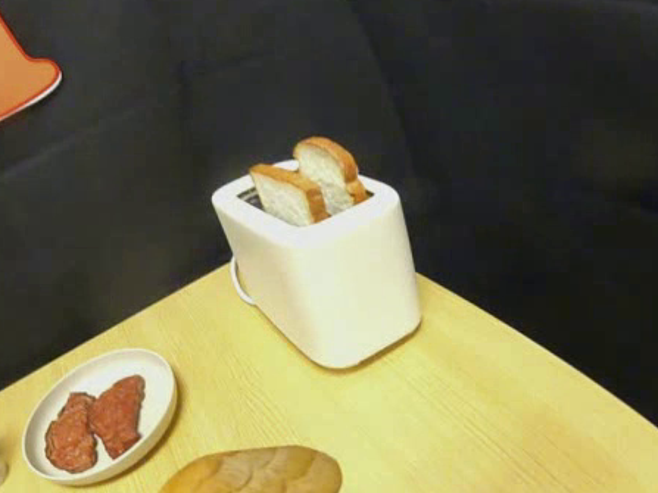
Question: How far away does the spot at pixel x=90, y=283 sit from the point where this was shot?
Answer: about 67.5cm

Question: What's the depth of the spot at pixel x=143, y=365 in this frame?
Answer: about 52.1cm

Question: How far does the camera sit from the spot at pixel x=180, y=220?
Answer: about 72.7cm

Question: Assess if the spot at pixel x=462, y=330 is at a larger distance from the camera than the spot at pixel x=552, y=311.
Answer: no

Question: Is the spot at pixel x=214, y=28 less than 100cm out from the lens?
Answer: yes

